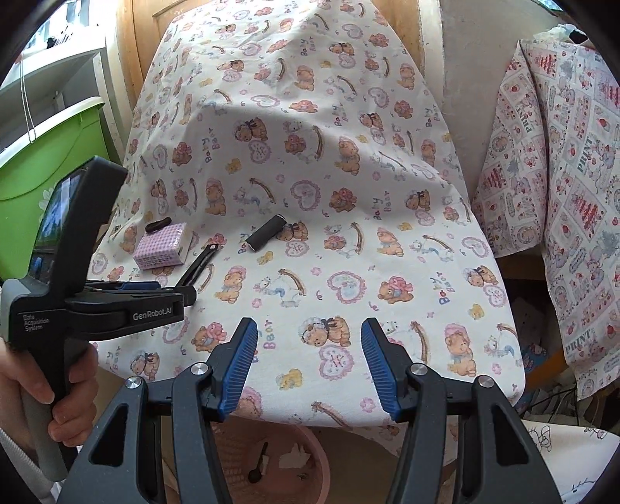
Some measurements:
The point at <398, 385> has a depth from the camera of 6.8 cm.
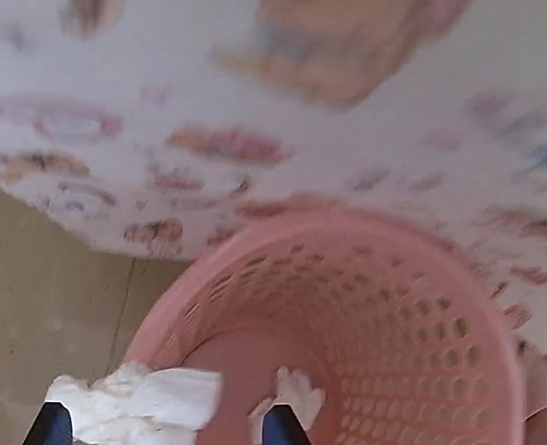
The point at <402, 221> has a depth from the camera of 21.6 cm.
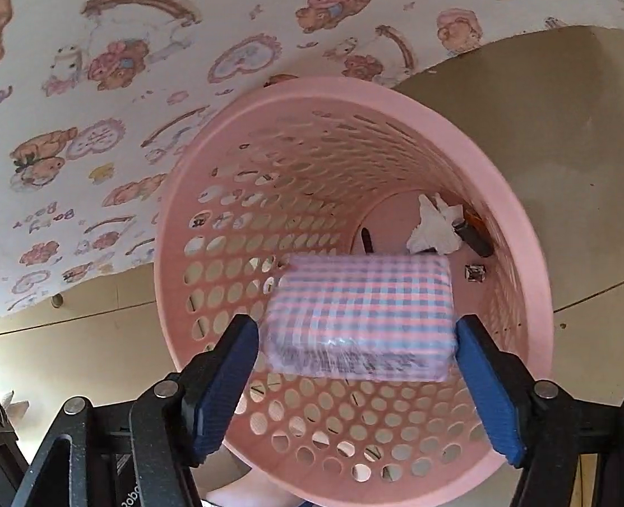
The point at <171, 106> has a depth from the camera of 13.7 cm.
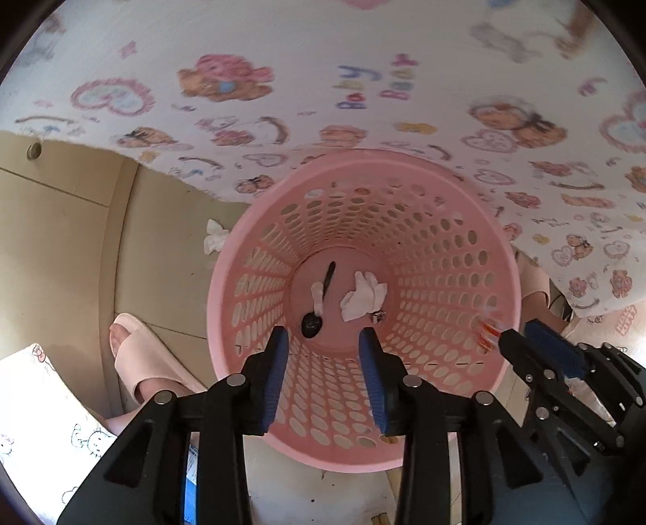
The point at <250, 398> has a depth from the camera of 7.3 cm.
